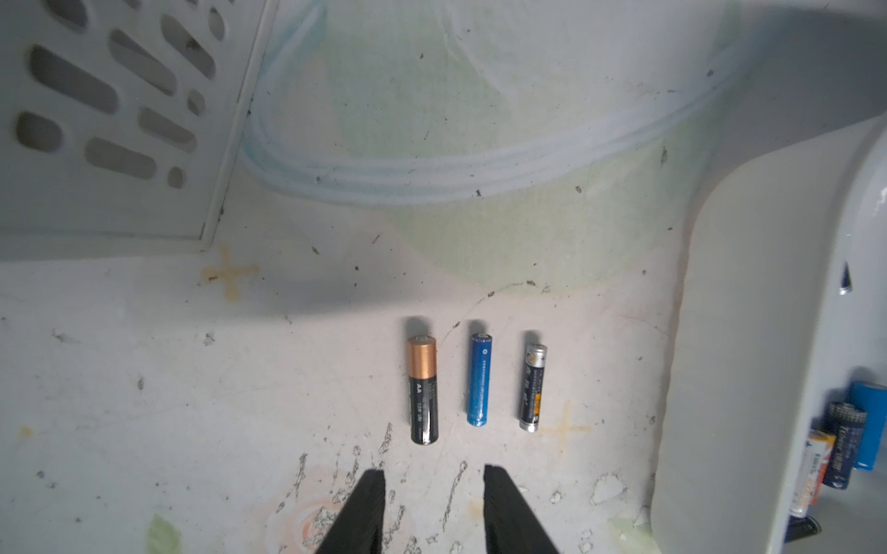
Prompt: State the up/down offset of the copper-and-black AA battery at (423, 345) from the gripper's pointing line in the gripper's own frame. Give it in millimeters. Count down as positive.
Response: -2

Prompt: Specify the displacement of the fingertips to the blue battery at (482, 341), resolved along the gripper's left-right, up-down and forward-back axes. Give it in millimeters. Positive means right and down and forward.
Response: 22, 0, 61

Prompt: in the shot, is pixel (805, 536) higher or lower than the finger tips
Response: lower

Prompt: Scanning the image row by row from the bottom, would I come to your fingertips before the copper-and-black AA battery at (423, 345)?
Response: yes

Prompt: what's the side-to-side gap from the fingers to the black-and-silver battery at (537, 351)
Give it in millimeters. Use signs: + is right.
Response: 51

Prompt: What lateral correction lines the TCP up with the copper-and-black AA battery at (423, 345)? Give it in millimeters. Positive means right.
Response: -6

